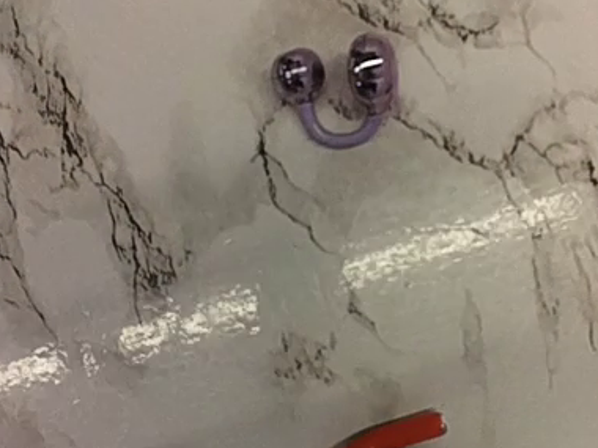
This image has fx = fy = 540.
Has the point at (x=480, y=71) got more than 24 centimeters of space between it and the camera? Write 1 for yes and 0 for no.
0
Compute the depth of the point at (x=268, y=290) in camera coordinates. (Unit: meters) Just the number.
0.128
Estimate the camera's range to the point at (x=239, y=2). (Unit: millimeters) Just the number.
133
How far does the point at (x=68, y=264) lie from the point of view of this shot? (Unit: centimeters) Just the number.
12.9
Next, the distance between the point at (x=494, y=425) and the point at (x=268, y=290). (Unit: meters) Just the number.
0.067
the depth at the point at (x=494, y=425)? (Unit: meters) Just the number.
0.125
